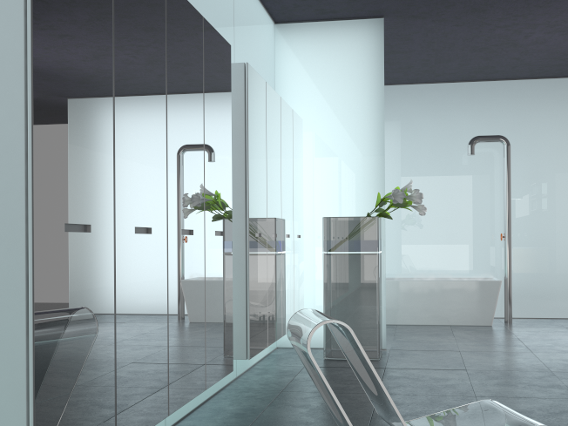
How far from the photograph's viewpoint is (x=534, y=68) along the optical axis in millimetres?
11564

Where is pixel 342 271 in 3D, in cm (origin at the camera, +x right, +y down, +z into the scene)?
(61, 61, 804)

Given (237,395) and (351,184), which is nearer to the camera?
(237,395)

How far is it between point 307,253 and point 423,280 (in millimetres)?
3232

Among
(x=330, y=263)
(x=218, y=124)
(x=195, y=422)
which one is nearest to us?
(x=218, y=124)

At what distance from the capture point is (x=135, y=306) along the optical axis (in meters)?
3.43

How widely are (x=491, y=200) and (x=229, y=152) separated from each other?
8.00 m

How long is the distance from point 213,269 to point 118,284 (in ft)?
4.97

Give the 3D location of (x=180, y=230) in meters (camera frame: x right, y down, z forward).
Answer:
(-0.55, 0.09, 4.10)

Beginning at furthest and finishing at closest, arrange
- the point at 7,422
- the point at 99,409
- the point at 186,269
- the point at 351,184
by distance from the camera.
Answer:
the point at 351,184 > the point at 186,269 > the point at 99,409 > the point at 7,422

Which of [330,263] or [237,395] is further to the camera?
[330,263]

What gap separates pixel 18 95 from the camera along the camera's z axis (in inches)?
101

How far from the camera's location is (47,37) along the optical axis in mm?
2668

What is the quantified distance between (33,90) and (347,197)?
6.48 metres

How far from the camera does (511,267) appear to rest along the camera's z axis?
37.8 ft

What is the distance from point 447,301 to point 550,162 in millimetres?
2916

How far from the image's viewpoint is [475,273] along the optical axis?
12.3 metres

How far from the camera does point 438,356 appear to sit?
26.8 ft

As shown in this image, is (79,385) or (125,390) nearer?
(79,385)

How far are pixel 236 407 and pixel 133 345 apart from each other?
2.50m

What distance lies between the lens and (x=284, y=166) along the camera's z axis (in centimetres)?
729

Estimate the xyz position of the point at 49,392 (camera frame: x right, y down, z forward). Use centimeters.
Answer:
(-80, 61, 262)

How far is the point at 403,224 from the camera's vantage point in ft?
41.1
